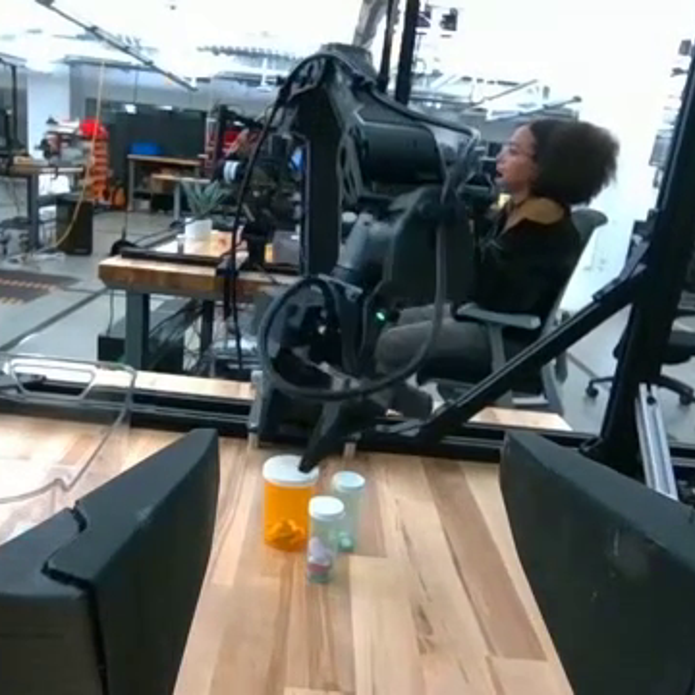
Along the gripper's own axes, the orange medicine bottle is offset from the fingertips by 3.4 cm to the left, 21.4 cm down and 33.9 cm forward.
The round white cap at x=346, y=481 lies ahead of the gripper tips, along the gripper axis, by 34.7 cm.
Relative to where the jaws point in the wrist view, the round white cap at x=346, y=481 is 21.7 cm down.
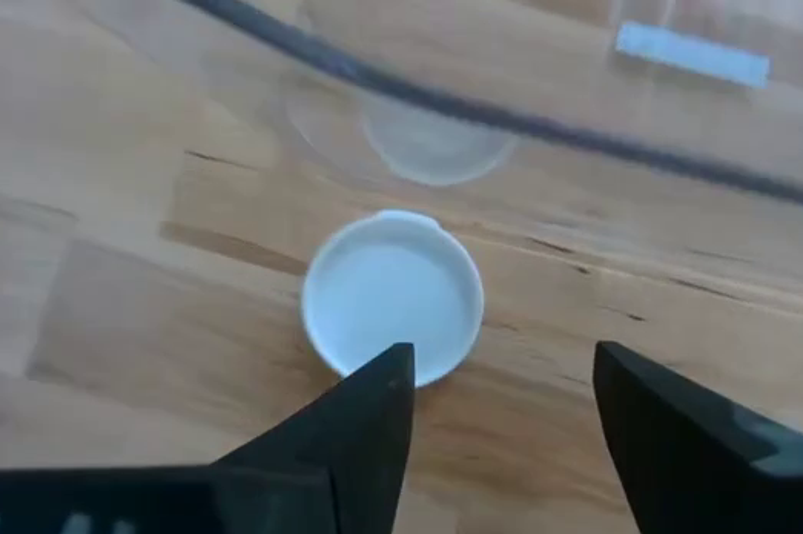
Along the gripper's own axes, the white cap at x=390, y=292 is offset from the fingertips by 2.9 cm to the left, 0.8 cm up and 1.9 cm forward.
